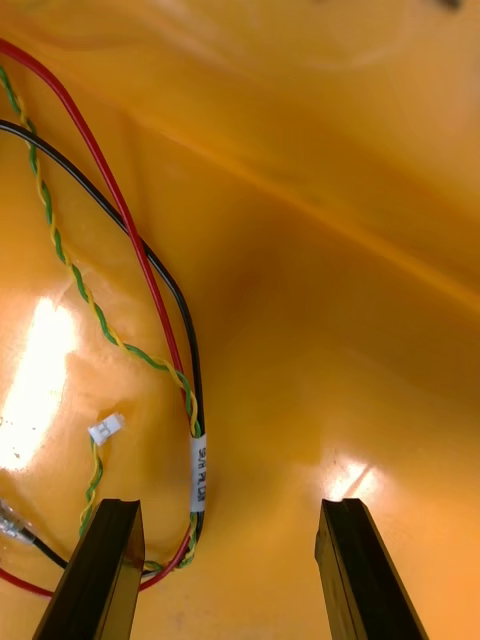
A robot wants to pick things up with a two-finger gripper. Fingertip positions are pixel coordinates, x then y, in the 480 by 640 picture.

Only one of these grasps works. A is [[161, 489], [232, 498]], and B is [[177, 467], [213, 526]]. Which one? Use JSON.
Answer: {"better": "A", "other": "slips"}

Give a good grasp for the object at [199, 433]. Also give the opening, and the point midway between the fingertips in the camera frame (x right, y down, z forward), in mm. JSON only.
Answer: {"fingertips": [[148, 488], [244, 499]], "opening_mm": 29, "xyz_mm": [-10, 52, 116]}

